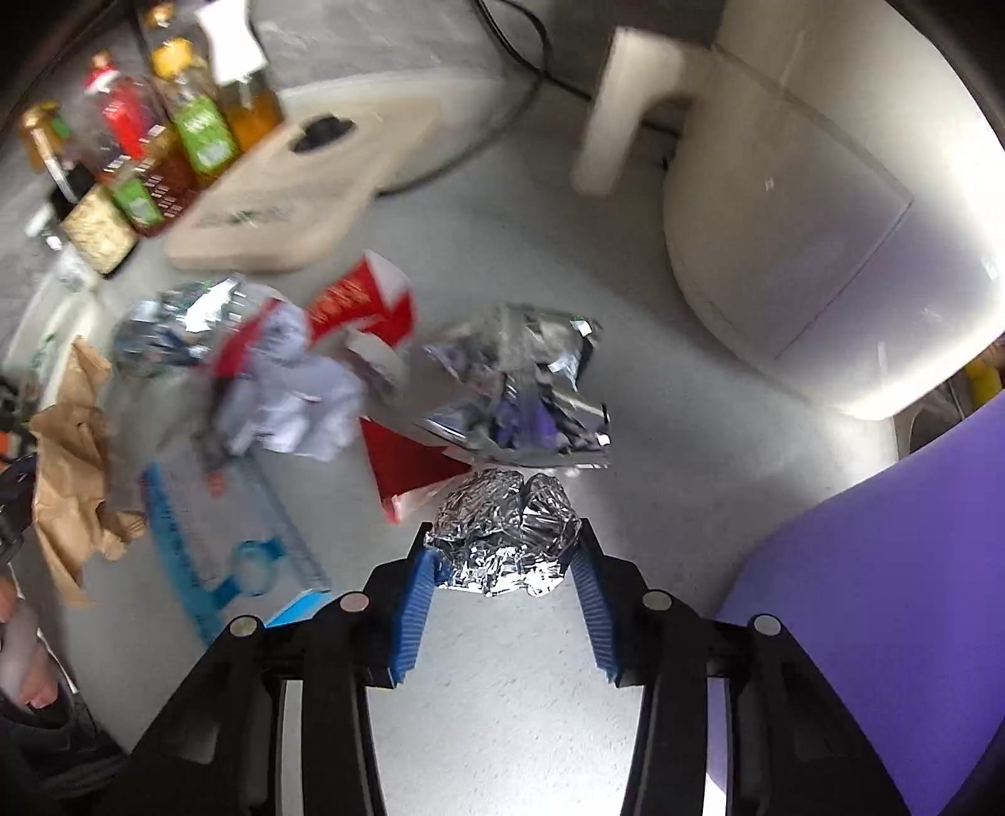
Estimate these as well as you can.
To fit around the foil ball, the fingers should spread four centimetres.
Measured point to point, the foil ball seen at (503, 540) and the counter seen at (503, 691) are seven centimetres apart.
